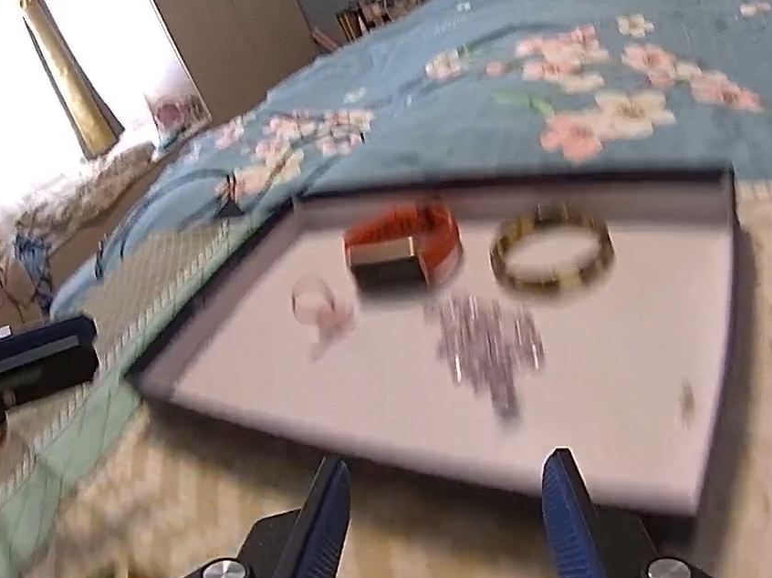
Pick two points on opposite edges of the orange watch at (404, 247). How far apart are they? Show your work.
Actual span ~ 6.3 cm
Opposite edges: (345, 255), (459, 240)
Span in pixels = sqrt((459 - 345)**2 + (255 - 240)**2) = 115 px
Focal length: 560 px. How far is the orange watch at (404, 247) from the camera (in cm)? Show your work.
Distance = focal length * actual span / span in pixels = 560 * 6.3 / 115 = 30.7 cm
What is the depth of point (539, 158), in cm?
50.1
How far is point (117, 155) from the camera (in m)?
2.025
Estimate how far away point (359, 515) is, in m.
0.208
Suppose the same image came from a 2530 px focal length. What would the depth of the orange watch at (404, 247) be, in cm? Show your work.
Distance = focal length * actual span / span in pixels = 2530 * 6.3 / 115 = 138.6 cm
